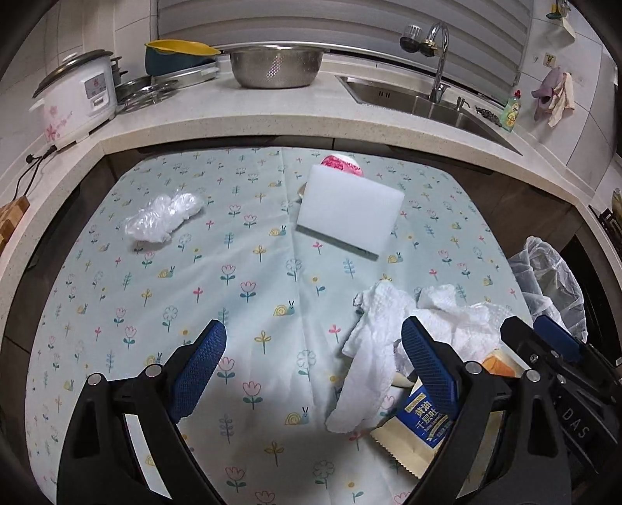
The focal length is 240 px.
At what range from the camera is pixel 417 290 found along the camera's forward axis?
23.5 centimetres

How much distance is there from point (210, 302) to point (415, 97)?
3.133ft

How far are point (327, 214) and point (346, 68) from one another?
2.643ft

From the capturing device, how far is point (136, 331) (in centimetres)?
18.1

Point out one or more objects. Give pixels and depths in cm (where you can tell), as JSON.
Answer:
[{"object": "steel colander", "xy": [276, 66], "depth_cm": 42.1}, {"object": "white block", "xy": [350, 217], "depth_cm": 24.1}, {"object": "floral tablecloth", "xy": [194, 295], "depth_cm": 21.4}, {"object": "pink cup", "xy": [342, 162], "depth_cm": 30.9}, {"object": "crumpled clear plastic wad", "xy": [162, 217]}, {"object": "rice cooker", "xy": [74, 105]}]

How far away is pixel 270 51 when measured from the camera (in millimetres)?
386

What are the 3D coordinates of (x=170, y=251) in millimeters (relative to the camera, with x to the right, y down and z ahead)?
(-165, 0, 245)

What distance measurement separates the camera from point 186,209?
26.0cm

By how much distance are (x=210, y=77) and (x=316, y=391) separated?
874 mm

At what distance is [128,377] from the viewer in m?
0.150

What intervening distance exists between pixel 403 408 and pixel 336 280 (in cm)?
13.8

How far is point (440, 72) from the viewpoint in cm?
59.0

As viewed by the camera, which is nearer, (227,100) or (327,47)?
(227,100)

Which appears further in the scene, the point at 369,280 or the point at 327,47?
the point at 327,47

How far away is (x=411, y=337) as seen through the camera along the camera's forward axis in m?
0.099

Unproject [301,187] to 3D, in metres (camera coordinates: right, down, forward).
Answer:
(-0.015, -0.092, 0.330)

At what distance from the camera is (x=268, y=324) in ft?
0.663
